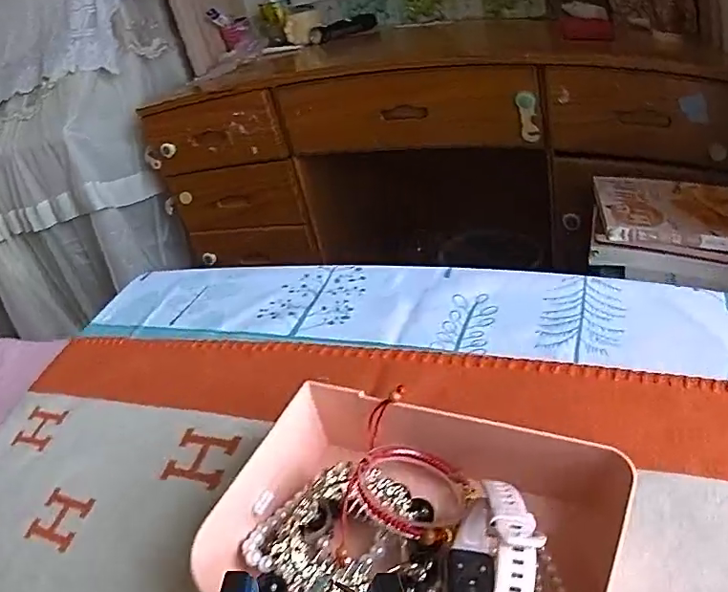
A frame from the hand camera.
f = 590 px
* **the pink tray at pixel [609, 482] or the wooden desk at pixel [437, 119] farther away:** The wooden desk
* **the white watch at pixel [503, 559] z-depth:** 215 mm
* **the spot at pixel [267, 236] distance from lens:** 1438 mm
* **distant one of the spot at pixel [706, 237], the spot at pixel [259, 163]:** The spot at pixel [259, 163]
